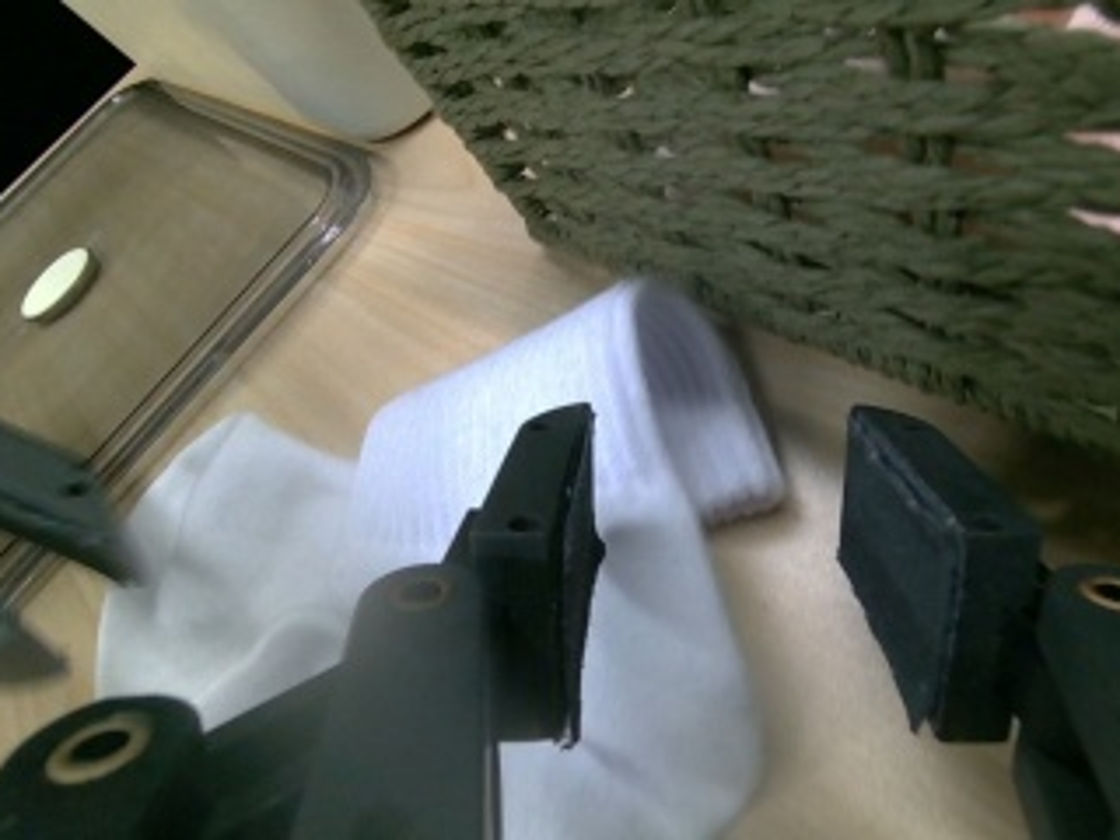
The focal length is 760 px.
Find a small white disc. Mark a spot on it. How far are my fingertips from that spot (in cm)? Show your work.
Where the fingertips would meet: pixel (713, 461), depth: about 11.2 cm
Small white disc: pixel (57, 281), depth: about 30.9 cm
Forward = object depth - fingertip depth = 30.9 - 11.2 = 19.7 cm
Right of the fingertips: about -25.3 cm
Down from the fingertips: about -6.2 cm
Straight-line distance = sqrt(forward^2 + right^2 + down^2) = sqrt(19.7^2 + (-25.3)^2 + (-6.2)^2) = 32.7 cm
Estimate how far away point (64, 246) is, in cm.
34.1
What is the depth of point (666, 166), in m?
0.12
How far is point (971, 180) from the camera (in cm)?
8.5
